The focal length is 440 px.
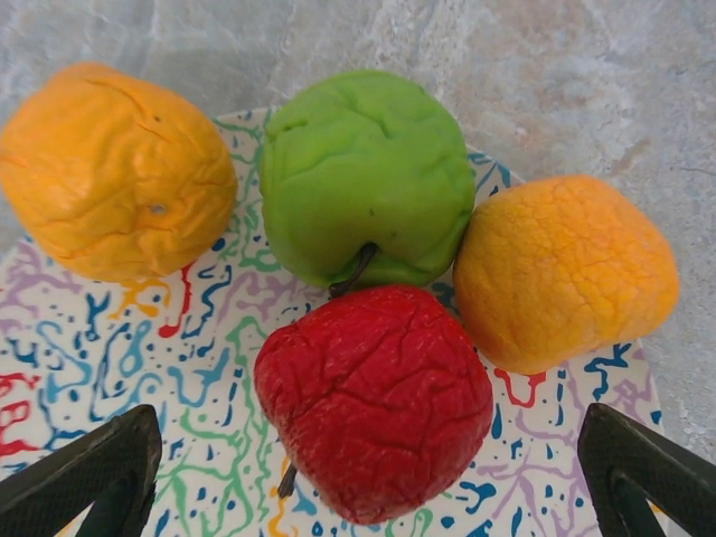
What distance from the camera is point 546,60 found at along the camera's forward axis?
8.41 inches

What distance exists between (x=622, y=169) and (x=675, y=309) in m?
0.07

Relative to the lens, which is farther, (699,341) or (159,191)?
(699,341)

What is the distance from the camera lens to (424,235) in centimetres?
12.5

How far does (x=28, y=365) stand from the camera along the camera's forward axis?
0.516ft

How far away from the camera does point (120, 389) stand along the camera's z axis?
0.518 feet

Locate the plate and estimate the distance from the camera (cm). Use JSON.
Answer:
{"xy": [67, 336], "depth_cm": 16.2}

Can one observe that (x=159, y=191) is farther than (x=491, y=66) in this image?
No

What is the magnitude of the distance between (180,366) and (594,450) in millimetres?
136

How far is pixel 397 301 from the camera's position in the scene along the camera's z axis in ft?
0.38

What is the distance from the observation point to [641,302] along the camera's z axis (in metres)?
0.12

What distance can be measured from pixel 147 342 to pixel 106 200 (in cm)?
6.4

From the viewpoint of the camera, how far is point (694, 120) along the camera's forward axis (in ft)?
0.68

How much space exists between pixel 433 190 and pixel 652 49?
0.610 ft

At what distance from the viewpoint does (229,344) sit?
0.16 meters

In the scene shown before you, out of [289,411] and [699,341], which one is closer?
[289,411]

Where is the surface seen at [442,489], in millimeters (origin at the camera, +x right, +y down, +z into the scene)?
(20, 54, 108)

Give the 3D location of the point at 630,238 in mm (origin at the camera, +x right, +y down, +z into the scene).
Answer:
(73, -8, 119)
